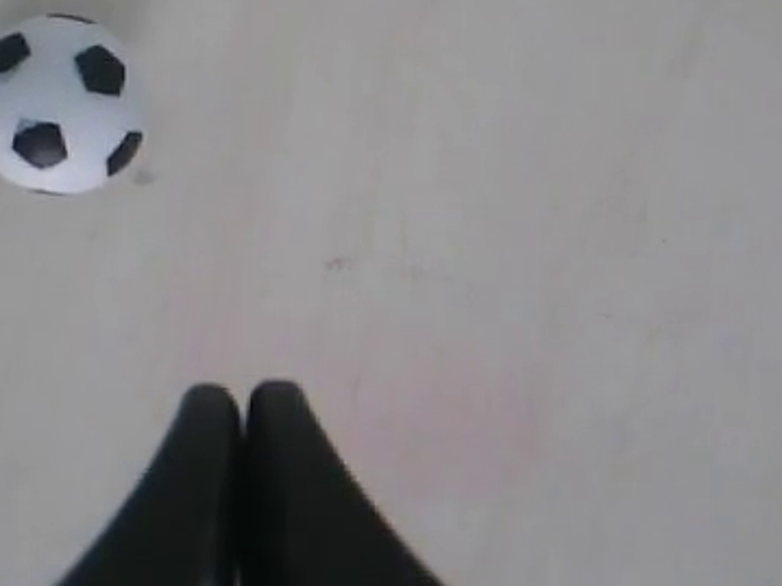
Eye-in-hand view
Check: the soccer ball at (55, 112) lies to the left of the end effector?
Yes.
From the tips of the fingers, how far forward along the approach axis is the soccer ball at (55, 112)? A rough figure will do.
About 8 centimetres.
